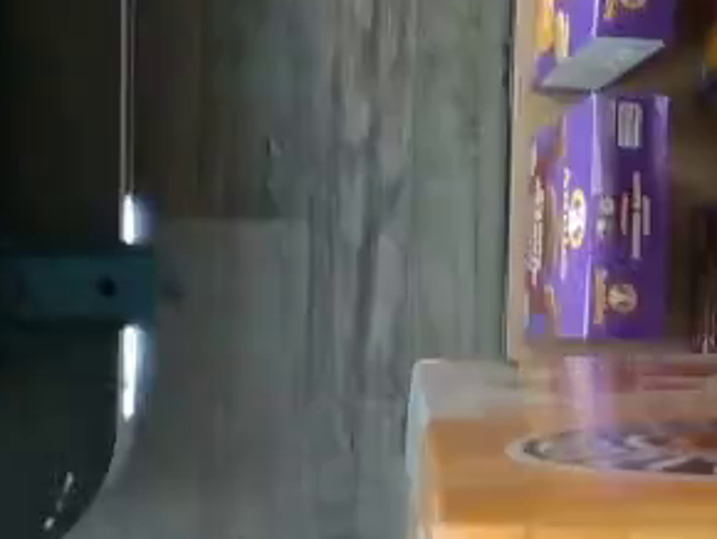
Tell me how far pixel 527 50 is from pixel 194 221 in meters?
0.270

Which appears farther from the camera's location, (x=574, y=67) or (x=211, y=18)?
(x=211, y=18)

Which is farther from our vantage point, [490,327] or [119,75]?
[490,327]

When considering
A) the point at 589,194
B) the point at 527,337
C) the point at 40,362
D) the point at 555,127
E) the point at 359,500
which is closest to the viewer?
the point at 40,362

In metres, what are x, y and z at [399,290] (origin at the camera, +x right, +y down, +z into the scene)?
(0.030, 0.015, 1.093)

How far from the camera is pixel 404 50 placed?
43.30 inches

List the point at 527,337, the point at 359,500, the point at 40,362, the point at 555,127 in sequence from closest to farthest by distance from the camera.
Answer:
the point at 40,362 → the point at 555,127 → the point at 527,337 → the point at 359,500

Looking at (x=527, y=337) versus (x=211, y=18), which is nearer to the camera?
(x=527, y=337)

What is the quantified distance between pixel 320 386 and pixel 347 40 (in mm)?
255

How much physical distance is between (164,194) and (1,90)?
1.090ft

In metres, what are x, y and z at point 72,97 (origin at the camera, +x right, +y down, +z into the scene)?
(-0.143, -0.087, 0.760)

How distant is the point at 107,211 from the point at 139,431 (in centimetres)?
35.0

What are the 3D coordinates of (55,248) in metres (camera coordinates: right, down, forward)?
(-0.145, -0.010, 0.730)

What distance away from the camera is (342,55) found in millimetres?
1097

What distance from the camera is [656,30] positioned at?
832mm

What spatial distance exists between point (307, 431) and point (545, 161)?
0.896 feet

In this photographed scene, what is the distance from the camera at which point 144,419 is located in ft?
3.537

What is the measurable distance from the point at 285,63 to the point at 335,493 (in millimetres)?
315

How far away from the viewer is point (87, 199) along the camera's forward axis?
758mm

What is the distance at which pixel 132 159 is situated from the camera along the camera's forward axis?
78.2 cm

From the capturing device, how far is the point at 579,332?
837 mm

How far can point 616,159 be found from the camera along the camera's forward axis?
0.829 metres

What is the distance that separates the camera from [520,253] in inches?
40.19
